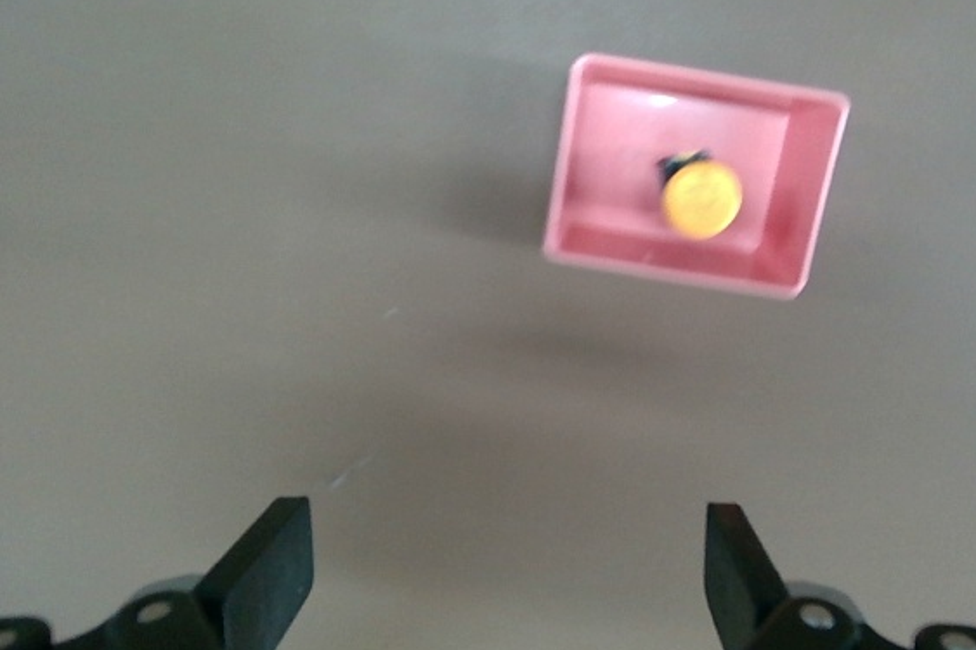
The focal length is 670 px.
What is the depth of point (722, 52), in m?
0.406
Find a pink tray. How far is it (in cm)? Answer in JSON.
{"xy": [633, 115], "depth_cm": 41.2}
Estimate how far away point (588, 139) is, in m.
0.416
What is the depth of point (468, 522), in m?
0.485
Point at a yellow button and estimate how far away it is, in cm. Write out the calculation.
Position in the image: (702, 195)
Endpoints: (674, 226), (731, 170)
Size in the image = √((731 - 674)² + (226 - 170)²) = 80 px
Actual size ≈ 4.0 cm
Depth = focal length × actual size / size in the image = 670 × 4.0 / 80 = 33.5 cm
